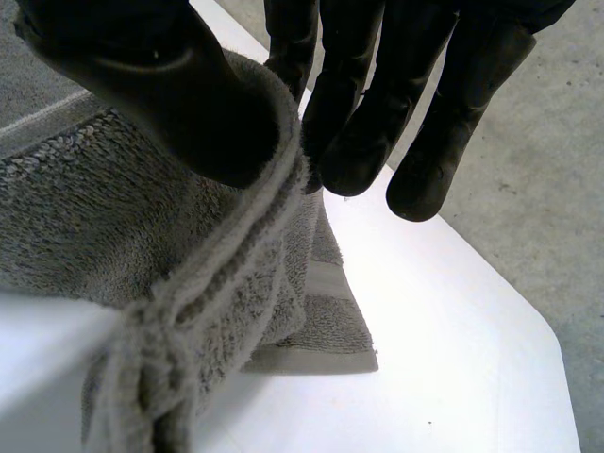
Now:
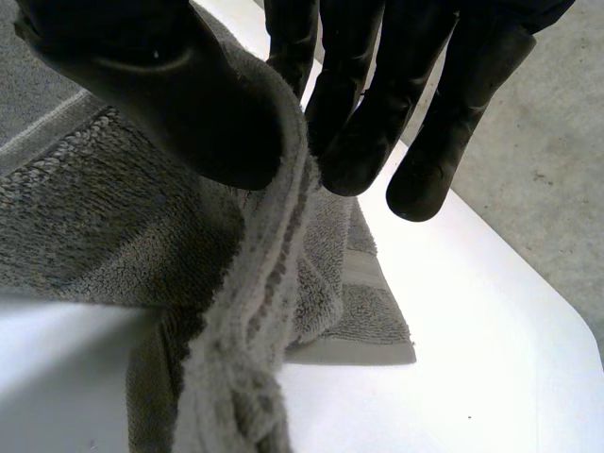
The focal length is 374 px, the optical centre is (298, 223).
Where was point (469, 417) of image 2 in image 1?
[429, 422]
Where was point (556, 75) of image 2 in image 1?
[516, 91]
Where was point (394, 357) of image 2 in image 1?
[355, 365]
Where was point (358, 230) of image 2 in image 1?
[324, 242]
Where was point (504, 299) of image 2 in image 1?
[470, 306]
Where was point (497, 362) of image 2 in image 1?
[460, 368]
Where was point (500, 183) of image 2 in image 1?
[468, 192]
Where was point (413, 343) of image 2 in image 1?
[376, 352]
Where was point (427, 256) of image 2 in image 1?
[394, 265]
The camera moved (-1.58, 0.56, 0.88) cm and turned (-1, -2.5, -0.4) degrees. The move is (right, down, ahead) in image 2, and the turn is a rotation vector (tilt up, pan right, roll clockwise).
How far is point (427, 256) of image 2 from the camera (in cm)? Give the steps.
In image 1: (394, 265)
Lens distortion: small
Without the rotation = (394, 265) rotated by (1, 2.5, 0.4) degrees = (411, 260)
Parallax in x = 411 - 427 = -16 px
Pixels from centre = 411 - 298 = 113 px
Depth = (focal length * move right - pixels from centre * move ahead) / parallax = (374 * (-1.58) - 113 * 0.88) / (-16) = (-590.92 - 99.44) / (-16) = -690.36 / (-16) = 43.1 cm
